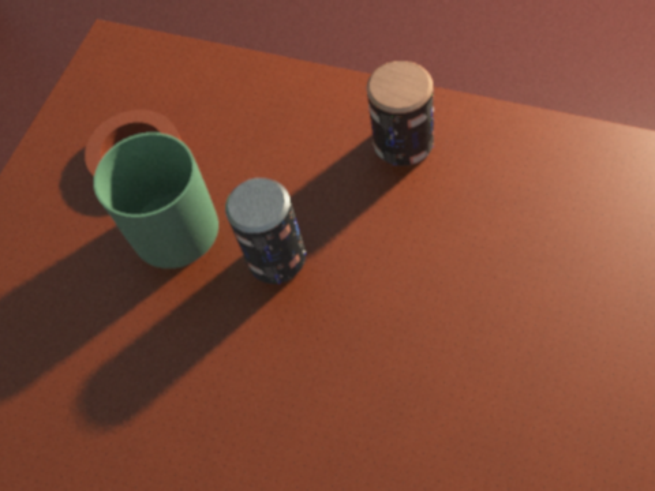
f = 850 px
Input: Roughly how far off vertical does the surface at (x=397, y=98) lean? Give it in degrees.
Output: 90
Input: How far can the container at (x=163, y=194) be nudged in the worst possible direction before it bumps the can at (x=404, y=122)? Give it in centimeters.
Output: 20.1
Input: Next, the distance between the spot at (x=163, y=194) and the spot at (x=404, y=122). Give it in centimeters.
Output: 30.3
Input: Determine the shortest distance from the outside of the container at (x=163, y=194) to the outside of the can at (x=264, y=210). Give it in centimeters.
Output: 4.4
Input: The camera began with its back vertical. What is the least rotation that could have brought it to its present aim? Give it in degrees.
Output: 60
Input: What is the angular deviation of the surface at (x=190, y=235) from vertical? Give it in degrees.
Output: 1
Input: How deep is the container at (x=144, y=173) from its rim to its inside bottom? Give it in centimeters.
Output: 11.1
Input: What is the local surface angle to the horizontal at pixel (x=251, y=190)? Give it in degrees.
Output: 1
